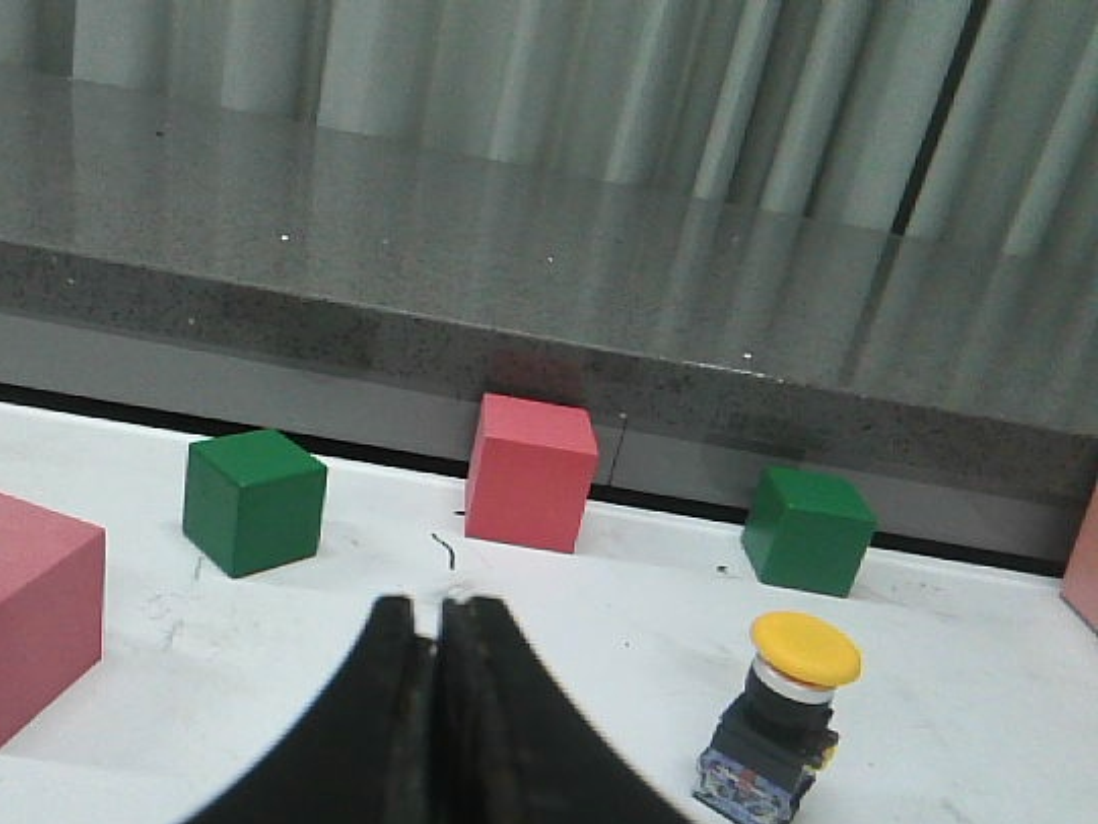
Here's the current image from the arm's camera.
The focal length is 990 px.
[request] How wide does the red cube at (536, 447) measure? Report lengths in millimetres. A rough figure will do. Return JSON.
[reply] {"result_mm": 61}
